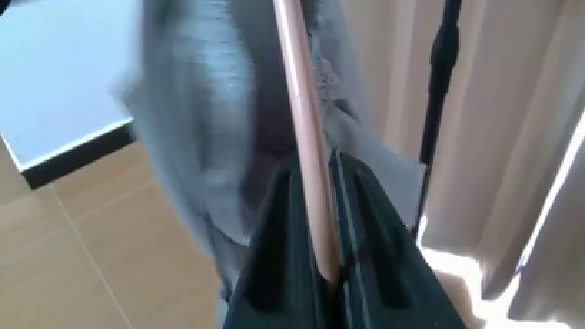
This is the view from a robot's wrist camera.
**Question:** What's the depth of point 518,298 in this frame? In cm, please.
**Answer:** Looks like 108.7 cm.

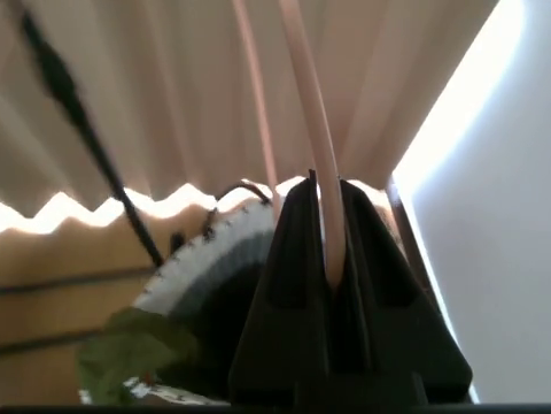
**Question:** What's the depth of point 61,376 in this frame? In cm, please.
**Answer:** Looks like 89.5 cm.

